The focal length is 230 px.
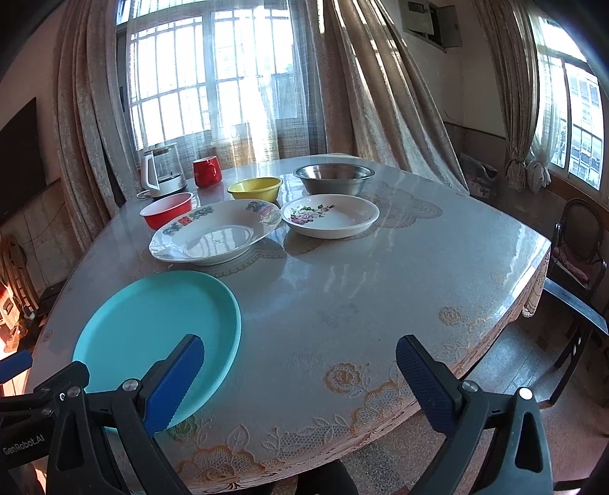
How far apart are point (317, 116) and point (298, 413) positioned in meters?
1.29

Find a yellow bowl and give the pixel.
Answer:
(255, 189)

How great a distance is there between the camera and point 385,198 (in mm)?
451

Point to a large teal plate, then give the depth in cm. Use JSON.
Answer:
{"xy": [152, 335], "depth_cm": 19.3}

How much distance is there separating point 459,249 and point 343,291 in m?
0.20

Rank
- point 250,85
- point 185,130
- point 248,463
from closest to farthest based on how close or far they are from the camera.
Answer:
point 248,463, point 250,85, point 185,130

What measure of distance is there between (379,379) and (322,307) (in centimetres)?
9.0

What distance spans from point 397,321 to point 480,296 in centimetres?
11.7

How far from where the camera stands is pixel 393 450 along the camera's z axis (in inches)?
24.28

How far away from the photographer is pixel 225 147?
1.05 m

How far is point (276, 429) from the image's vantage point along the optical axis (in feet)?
0.42

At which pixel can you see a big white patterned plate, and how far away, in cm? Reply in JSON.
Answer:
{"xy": [217, 232], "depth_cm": 36.0}

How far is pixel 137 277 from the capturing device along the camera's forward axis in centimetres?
28.3

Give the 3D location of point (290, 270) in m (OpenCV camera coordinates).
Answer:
(-0.012, 0.004, 0.272)

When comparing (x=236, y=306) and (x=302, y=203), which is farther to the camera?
(x=302, y=203)

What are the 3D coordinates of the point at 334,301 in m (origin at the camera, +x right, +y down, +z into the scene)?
(0.033, 0.034, 0.225)

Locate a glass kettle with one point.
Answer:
[162, 171]

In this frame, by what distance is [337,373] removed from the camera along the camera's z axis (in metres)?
0.16

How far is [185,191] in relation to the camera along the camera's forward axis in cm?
64.6

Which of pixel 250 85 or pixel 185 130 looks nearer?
pixel 250 85

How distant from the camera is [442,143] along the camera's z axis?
3.691 feet

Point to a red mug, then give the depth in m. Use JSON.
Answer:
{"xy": [208, 171], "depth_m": 0.617}

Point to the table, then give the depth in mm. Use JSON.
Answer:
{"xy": [381, 289], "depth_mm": 233}
